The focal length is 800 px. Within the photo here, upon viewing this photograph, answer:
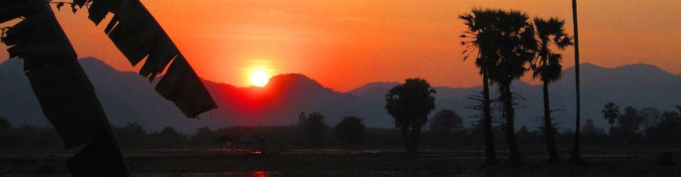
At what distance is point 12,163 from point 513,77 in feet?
89.5

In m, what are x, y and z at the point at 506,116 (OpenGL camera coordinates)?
(8.30, -1.39, -40.05)

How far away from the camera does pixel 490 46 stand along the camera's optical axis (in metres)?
39.6

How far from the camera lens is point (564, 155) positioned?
55.6 m

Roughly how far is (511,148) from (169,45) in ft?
92.8

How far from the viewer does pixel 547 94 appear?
3951 cm

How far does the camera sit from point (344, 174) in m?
29.8

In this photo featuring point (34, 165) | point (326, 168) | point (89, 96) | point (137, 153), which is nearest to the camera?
point (89, 96)

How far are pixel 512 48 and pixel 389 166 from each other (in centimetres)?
905

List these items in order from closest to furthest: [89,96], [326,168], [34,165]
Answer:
1. [89,96]
2. [326,168]
3. [34,165]

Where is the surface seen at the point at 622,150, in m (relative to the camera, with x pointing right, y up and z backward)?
(24.88, -5.43, -70.63)

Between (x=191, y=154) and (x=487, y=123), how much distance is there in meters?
30.0

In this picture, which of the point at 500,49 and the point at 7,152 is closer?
the point at 500,49

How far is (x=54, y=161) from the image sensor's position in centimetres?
4537

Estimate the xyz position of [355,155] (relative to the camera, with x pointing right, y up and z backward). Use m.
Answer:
(1.05, -4.74, -56.38)

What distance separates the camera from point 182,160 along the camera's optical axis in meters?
49.3

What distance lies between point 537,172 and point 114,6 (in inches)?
847

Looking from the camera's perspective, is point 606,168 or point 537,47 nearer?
point 606,168

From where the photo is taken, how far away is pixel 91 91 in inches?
404

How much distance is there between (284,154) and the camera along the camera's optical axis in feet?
208

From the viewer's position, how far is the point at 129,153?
2748 inches

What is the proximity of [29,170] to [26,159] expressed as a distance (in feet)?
49.2

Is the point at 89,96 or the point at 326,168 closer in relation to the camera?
the point at 89,96
